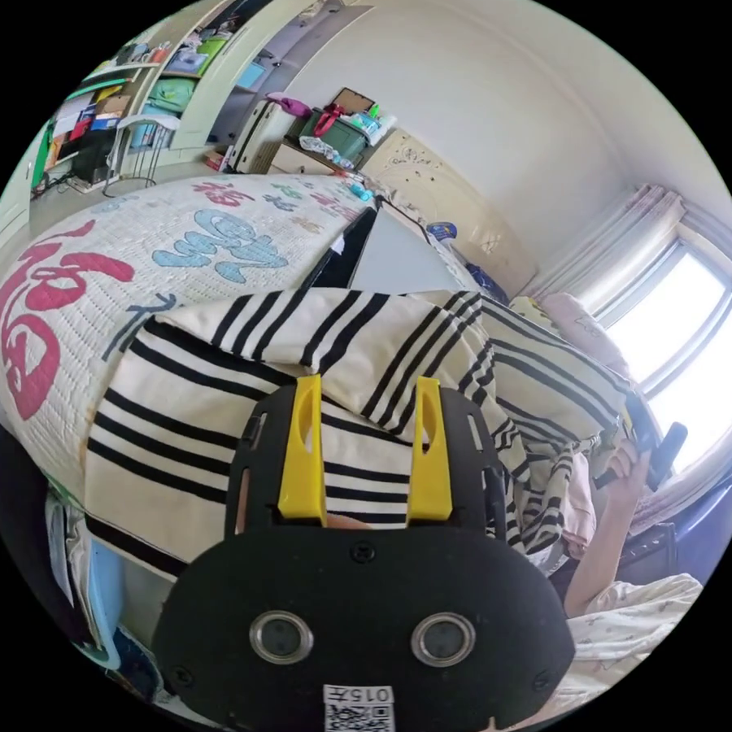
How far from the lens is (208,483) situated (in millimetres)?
141

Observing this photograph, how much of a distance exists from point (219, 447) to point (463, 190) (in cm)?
320.3

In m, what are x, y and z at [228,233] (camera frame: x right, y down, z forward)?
(-0.250, -0.244, 0.333)

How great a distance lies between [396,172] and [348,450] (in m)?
3.02

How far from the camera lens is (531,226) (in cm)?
221.5

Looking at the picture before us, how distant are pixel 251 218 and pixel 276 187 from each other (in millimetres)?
374

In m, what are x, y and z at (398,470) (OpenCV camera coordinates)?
(0.037, 0.118, 0.240)

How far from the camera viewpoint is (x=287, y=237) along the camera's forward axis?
17.10 inches

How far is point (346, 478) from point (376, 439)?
0.199ft

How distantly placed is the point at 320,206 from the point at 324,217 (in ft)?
0.46

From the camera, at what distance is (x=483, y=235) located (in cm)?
241.8

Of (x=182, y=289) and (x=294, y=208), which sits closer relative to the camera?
(x=182, y=289)

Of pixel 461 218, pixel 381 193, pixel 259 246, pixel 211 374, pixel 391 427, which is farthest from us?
pixel 461 218

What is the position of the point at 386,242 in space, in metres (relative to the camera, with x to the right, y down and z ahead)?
(0.077, -0.464, 0.788)

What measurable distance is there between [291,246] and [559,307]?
2.09 metres

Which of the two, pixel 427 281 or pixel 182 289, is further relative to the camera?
pixel 427 281

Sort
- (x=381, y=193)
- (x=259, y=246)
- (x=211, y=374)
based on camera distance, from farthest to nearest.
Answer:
(x=381, y=193) > (x=259, y=246) > (x=211, y=374)

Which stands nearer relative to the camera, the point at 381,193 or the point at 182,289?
the point at 182,289

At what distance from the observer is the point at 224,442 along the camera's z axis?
0.544 feet

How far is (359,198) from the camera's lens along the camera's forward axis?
52.58 inches

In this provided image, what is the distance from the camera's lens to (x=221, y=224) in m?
0.33

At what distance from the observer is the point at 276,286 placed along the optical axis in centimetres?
32.5

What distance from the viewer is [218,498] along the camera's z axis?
0.14m
